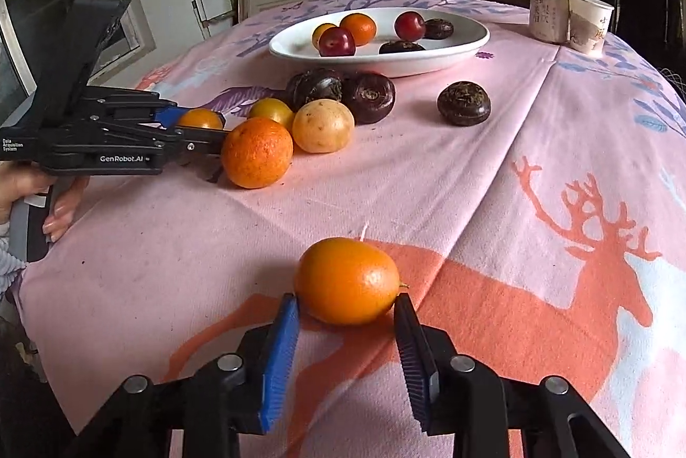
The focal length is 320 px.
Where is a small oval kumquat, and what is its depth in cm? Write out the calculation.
Pixel: (348, 281)
Opposite edges: (298, 267), (394, 299)
Span in the image = √((394 - 298)² + (299 - 267)²) = 101 px
Actual span ≈ 3.8 cm
Depth = focal length × actual span / span in the image = 320 × 3.8 / 101 = 12.0 cm
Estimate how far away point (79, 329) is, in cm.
13.0
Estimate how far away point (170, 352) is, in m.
0.121
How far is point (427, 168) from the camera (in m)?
0.191
